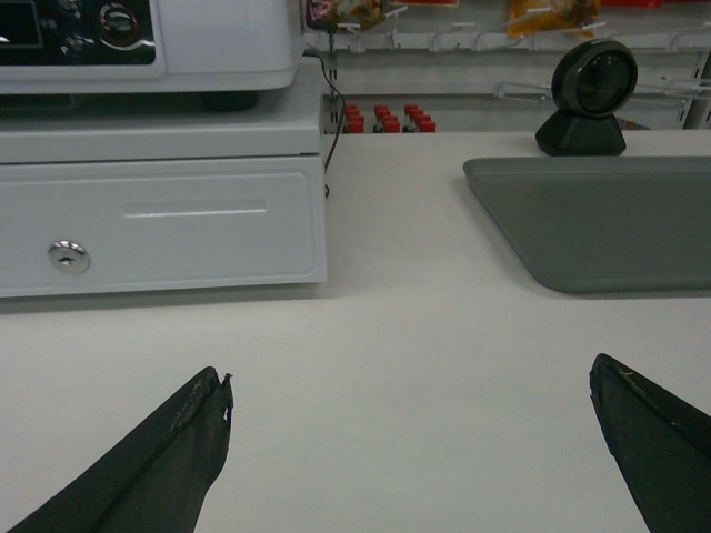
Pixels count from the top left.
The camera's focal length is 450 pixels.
**Question:** Give me the side offset to the round keyhole lock @ column 68, row 255, measured from the fingertips. Use a full sentence.
**Answer:** The TCP must translate sideways to align with the round keyhole lock @ column 68, row 255, by 0.172 m to the left.

**Question:** what's the forward distance to the round keyhole lock @ column 68, row 255 from the fingertips along the tool axis
Use a full sentence.
**Answer:** Projected onto the approach axis, the distance from the fingertips to the round keyhole lock @ column 68, row 255 comes to 0.146 m.

